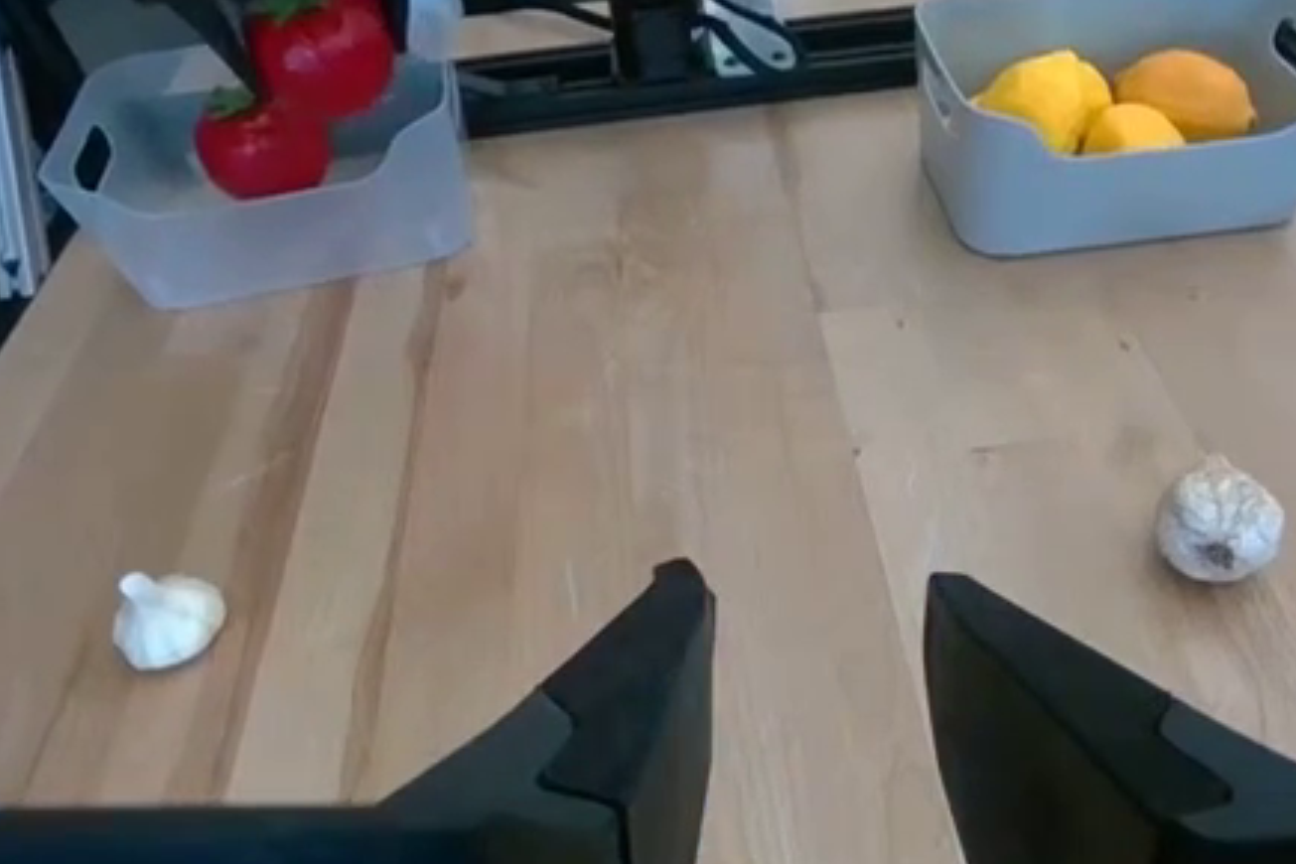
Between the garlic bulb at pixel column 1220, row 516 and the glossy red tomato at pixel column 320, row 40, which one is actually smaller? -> the garlic bulb
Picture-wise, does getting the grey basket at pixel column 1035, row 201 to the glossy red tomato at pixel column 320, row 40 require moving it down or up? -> up
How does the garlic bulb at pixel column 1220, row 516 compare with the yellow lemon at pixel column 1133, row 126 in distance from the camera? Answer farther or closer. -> closer
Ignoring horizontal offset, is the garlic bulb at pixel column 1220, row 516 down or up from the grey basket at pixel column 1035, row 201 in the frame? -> down
